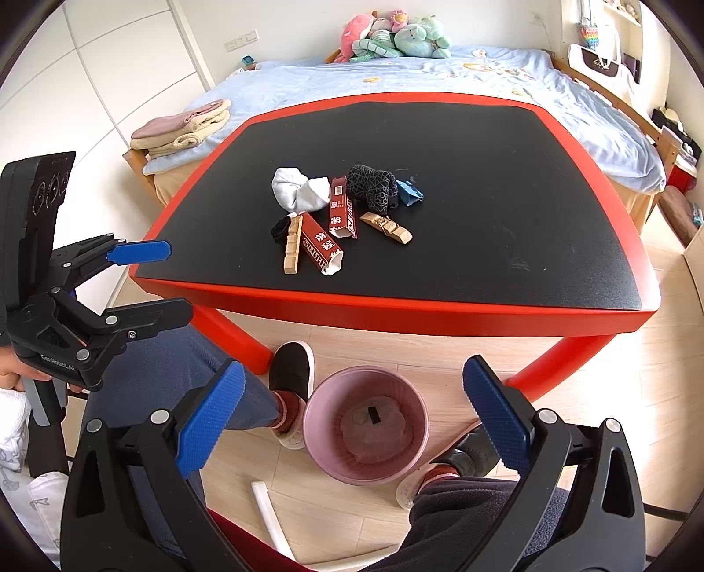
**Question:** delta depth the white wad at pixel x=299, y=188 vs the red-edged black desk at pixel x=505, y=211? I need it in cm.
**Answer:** by 4.4 centimeters

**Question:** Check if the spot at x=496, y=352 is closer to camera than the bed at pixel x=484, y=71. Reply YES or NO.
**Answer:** YES.

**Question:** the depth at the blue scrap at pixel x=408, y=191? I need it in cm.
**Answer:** Estimated at 26.4 centimeters.

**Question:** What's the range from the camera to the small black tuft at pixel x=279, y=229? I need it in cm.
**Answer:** Its depth is about 25.7 centimeters.

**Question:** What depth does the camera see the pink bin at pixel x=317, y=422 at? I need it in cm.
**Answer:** It's 45.4 centimeters away.

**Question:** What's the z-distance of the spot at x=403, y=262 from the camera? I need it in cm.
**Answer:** The spot at x=403, y=262 sits about 23.1 centimeters away.

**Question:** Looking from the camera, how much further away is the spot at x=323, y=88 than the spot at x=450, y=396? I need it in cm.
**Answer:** Looks like 23.2 centimeters.

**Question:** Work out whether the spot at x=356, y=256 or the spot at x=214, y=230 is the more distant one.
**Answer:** It would be the spot at x=214, y=230.

